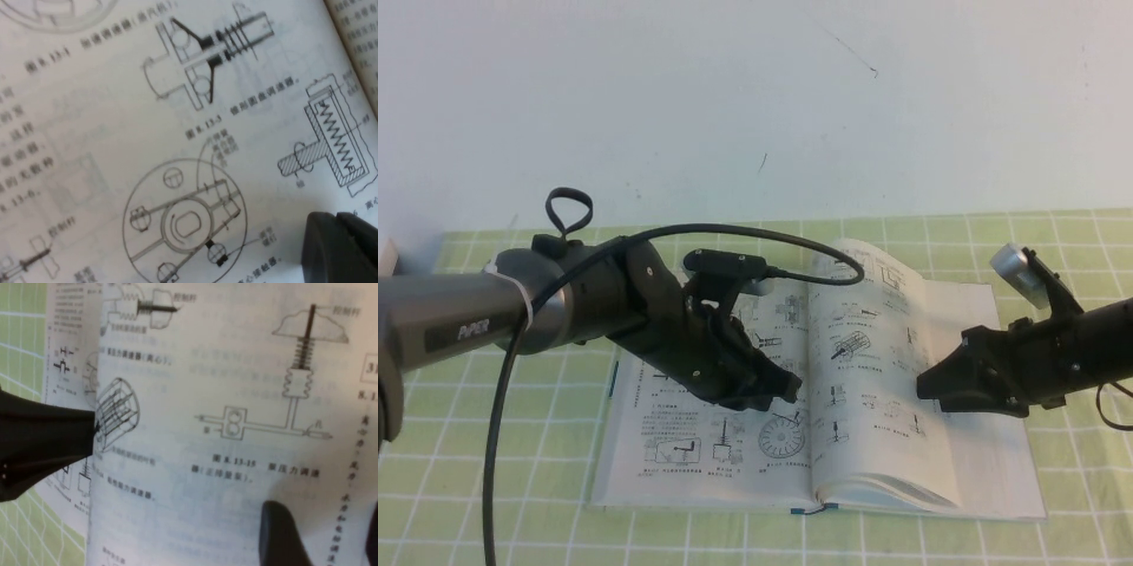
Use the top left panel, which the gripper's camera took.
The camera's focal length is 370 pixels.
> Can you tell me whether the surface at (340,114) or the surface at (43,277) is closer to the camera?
The closer one is the surface at (43,277).
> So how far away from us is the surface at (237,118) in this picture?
Close to 12.2 cm.
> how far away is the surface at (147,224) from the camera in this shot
Looks like 11.2 cm.
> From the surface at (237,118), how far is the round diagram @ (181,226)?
About 3.9 cm.
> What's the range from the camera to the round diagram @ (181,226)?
The depth is 11.5 cm.
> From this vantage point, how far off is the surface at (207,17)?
Close to 12.1 cm.
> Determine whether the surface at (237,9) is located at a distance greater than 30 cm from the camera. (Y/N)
N.
